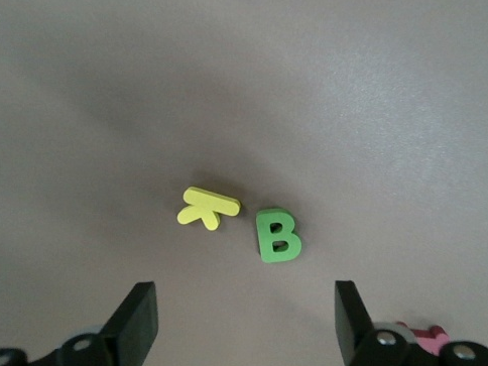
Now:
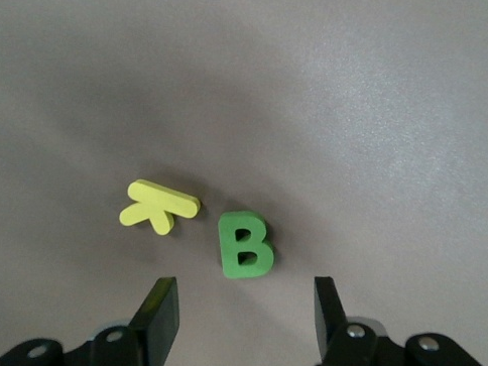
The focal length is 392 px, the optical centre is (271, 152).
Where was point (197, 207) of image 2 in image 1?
[238, 207]
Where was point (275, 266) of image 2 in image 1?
[303, 252]
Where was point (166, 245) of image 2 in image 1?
[215, 238]
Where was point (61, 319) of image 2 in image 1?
hidden
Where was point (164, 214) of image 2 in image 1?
[213, 213]
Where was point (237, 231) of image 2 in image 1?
[271, 224]
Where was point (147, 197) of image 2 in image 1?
[199, 200]
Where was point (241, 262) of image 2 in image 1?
[275, 249]
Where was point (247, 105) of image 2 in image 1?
[275, 124]
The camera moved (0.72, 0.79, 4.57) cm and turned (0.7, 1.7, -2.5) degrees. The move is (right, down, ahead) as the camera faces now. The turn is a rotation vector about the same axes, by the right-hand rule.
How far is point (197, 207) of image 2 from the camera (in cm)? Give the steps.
In image 1: (238, 207)
Lens distortion: small
With the camera's turn undone = (238, 207) rotated by (-0.7, -1.7, 2.5) degrees = (224, 210)
Shift in x = 224 - 197 = 27 px
Pixels from centre = 224 - 271 = -47 px
Depth = (focal length * move right - pixels from centre * move ahead) / shift = (392 * 0.72 - (-47) * 4.57) / 27 = (282.24 - (-214.79)) / 27 = 497.03 / 27 = 18.4 cm
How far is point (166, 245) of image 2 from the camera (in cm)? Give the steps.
In image 1: (215, 238)
Lens distortion: small
With the camera's turn undone = (215, 238) rotated by (-0.7, -1.7, 2.5) degrees = (199, 241)
Shift in x = 199 - 166 = 33 px
Pixels from centre = 199 - 271 = -72 px
Depth = (focal length * move right - pixels from centre * move ahead) / shift = (392 * 0.72 - (-72) * 4.57) / 33 = (282.24 - (-329.04)) / 33 = 611.28 / 33 = 18.5 cm
